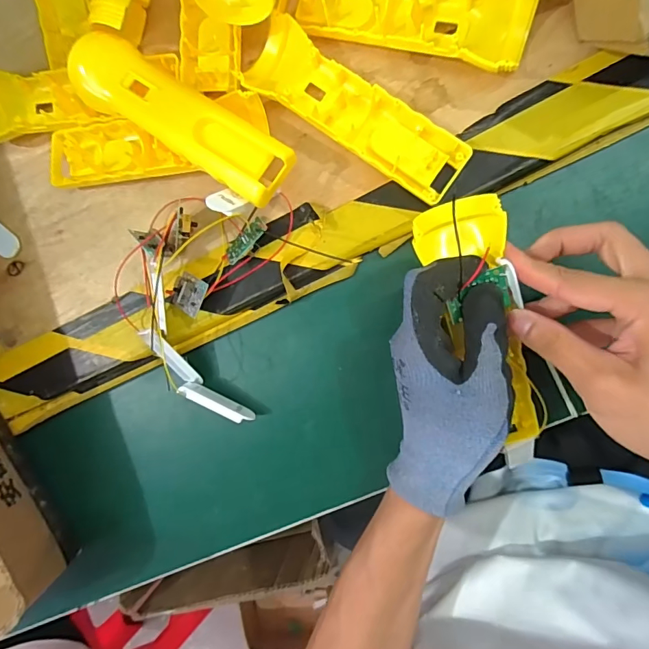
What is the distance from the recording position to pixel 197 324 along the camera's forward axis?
33.1cm

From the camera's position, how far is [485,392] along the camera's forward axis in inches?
9.34

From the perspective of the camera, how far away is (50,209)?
1.146 ft

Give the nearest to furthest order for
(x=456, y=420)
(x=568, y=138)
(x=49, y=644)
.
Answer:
(x=456, y=420) → (x=568, y=138) → (x=49, y=644)

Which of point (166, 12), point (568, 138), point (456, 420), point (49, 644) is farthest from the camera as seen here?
point (49, 644)

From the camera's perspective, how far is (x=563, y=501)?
0.360m

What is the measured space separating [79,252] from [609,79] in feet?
1.276

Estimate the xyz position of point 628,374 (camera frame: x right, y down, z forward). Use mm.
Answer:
(144, 24, 207)

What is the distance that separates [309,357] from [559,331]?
0.169 m

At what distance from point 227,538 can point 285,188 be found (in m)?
0.271

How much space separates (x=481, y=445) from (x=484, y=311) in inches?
2.93

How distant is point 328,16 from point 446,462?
0.969 ft

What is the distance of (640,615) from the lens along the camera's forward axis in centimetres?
27.0

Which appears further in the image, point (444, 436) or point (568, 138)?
point (568, 138)

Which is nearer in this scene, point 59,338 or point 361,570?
point 361,570

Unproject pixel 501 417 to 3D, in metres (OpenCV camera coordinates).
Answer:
(0.097, 0.051, 0.241)

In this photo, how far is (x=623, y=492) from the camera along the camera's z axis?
0.354 meters

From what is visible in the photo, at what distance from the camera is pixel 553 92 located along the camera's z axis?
27.9 centimetres

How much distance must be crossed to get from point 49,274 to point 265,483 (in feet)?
0.776

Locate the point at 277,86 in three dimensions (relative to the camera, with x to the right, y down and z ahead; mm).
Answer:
(-33, -168, 309)

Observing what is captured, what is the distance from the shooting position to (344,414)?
331mm

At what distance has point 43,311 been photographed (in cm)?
35.0

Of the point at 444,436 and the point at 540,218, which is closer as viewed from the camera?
the point at 444,436
